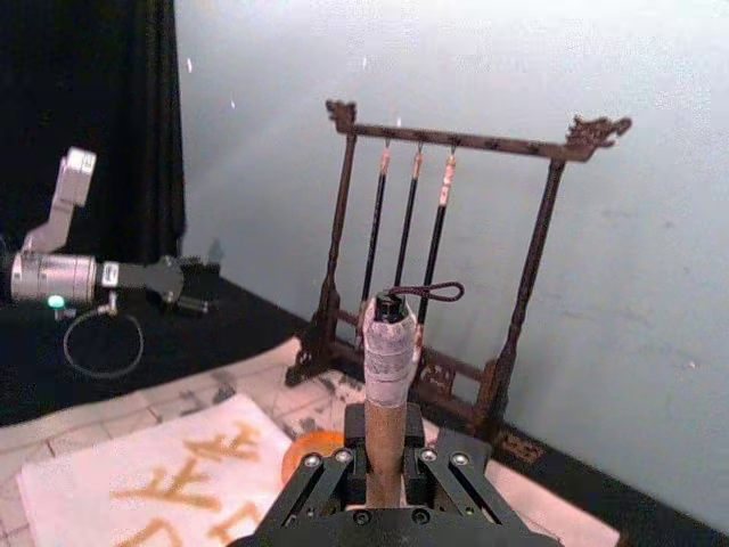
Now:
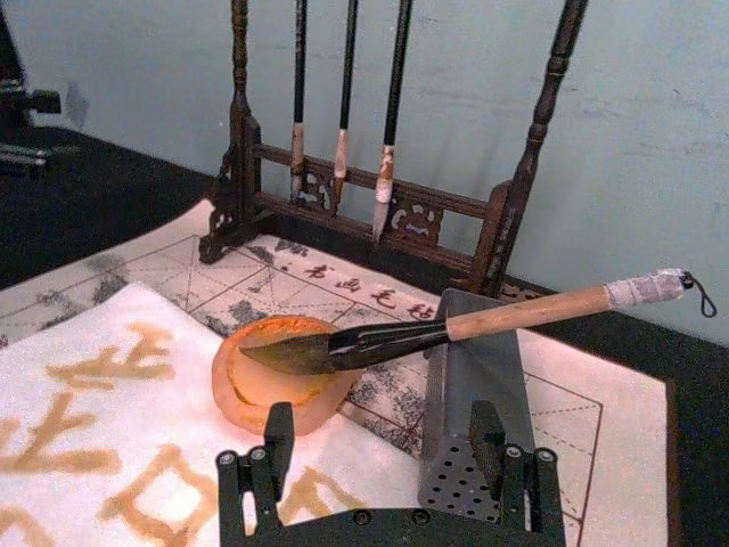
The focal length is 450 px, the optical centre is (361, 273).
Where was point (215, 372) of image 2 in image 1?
[285, 462]
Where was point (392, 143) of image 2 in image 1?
[422, 322]
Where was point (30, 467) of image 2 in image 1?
[172, 499]
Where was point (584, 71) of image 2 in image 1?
[565, 286]
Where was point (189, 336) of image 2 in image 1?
[271, 436]
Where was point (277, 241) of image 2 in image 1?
[341, 376]
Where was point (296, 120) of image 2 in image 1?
[363, 299]
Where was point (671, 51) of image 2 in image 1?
[620, 282]
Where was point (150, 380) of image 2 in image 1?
[244, 460]
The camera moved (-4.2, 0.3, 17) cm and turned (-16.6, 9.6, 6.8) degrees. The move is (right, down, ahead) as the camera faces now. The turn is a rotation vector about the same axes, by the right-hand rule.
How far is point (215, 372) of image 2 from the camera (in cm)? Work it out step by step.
Match in image 1: (285, 462)
Lens distortion: small
Without the rotation = (285, 462) rotated by (16.6, -9.6, -6.8) degrees = (228, 337)
Parallax in y = 337 − 372 = -35 px
Pixels from centre = 337 − 273 = 64 px
Depth = (focal length × move down − pixels from centre × move ahead) ÷ parallax = (450 × 0.3 − 64 × 17) ÷ (-35) = (135 − 1088) ÷ (-35) = -953 ÷ (-35) = 27.2 cm
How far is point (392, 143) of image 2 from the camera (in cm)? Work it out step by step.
Match in image 1: (422, 322)
Lens distortion: small
Without the rotation = (422, 322) rotated by (16.6, -9.6, -6.8) degrees = (344, 188)
Parallax in x = 344 − 392 = -48 px
Pixels from centre = 344 − 361 = -17 px
Depth = (focal length × move right − pixels from centre × move ahead) ÷ parallax = (450 × (-4.2) − (-17) × 17) ÷ (-48) = (-1890 − (-289)) ÷ (-48) = -1601 ÷ (-48) = 33.4 cm
